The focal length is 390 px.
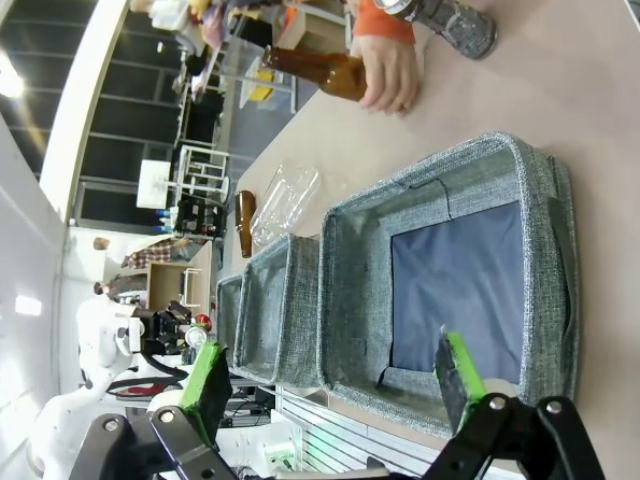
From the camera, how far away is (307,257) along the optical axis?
54.5 centimetres

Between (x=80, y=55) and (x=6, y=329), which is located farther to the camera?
(x=80, y=55)

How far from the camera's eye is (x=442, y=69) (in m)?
0.422

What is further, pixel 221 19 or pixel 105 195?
pixel 105 195

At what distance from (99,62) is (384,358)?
6128mm

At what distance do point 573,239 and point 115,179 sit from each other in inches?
246.84

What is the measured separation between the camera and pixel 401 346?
437mm

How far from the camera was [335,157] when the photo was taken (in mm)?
660

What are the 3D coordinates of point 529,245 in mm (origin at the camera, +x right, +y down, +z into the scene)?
(130, 3, 219)

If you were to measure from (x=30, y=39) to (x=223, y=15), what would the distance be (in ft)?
13.710

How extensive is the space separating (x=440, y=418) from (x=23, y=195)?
4.354 meters

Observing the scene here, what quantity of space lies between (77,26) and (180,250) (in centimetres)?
381.2

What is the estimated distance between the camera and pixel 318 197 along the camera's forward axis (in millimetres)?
697

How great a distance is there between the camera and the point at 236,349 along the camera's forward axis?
2.434 feet

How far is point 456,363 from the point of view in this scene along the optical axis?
0.407 ft

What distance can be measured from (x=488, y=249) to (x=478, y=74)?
18.8 cm

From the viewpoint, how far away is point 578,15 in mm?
252

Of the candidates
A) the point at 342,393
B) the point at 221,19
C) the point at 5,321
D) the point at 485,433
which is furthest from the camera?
the point at 5,321

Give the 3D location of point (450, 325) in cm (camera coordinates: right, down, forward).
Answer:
(13.2, 8.6, 37.4)

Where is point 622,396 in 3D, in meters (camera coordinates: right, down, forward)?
(0.220, 0.113, 0.206)

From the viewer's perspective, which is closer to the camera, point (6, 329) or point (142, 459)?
point (142, 459)

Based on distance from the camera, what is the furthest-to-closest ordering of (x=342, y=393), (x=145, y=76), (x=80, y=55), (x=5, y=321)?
(x=145, y=76) → (x=80, y=55) → (x=5, y=321) → (x=342, y=393)

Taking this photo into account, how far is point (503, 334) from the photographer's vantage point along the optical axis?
31.3 centimetres
